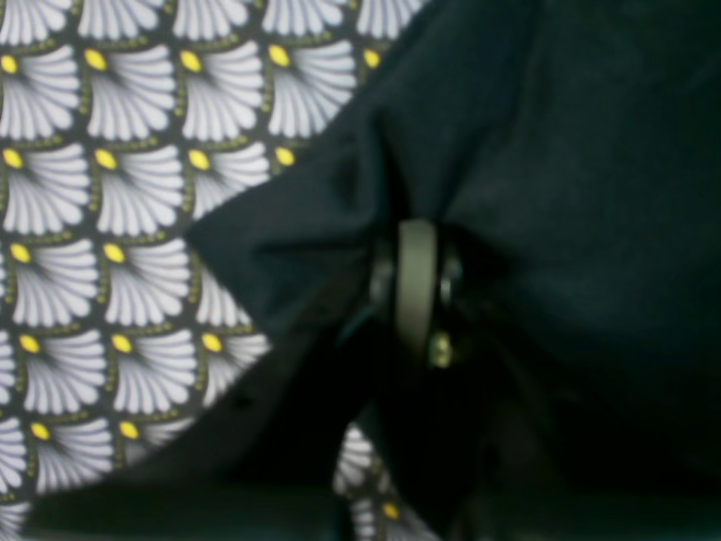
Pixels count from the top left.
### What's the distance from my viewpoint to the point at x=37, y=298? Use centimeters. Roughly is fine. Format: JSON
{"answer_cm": 12}

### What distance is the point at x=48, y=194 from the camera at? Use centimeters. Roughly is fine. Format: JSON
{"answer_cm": 11}

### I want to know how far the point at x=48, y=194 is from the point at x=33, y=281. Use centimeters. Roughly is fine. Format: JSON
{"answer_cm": 2}

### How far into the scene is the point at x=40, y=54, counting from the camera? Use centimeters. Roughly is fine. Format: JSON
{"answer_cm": 11}

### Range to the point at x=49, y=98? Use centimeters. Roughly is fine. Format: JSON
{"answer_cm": 11}

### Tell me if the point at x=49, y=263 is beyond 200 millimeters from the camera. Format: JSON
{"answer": false}

